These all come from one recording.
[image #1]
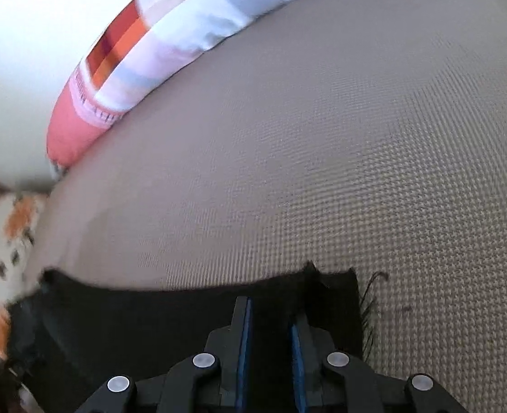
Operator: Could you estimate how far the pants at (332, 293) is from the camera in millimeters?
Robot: 123
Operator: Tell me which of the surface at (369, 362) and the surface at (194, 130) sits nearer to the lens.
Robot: surface at (369, 362)
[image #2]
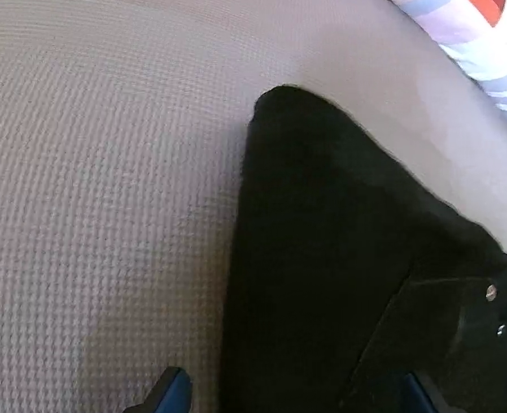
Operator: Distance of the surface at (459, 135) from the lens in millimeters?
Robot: 349
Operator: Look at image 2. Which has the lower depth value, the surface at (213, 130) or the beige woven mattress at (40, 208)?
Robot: beige woven mattress at (40, 208)
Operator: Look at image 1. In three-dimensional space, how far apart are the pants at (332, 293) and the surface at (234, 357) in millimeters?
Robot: 61
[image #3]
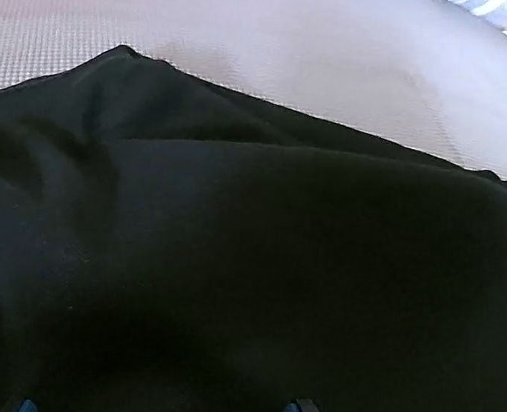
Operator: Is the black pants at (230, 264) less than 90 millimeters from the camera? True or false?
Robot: False
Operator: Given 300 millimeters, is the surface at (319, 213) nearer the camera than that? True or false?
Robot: True
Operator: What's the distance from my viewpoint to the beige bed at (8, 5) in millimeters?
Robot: 217
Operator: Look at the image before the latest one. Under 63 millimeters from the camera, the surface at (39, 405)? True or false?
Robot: False
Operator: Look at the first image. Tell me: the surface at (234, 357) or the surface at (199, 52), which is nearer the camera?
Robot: surface at (234, 357)
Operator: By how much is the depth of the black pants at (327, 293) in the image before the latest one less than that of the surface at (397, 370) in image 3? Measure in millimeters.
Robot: 29
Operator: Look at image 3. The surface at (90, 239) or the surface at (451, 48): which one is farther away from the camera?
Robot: surface at (451, 48)
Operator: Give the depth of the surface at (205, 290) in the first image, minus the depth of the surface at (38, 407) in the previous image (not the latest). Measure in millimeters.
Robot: 89
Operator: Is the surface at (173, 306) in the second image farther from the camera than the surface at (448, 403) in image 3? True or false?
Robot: False
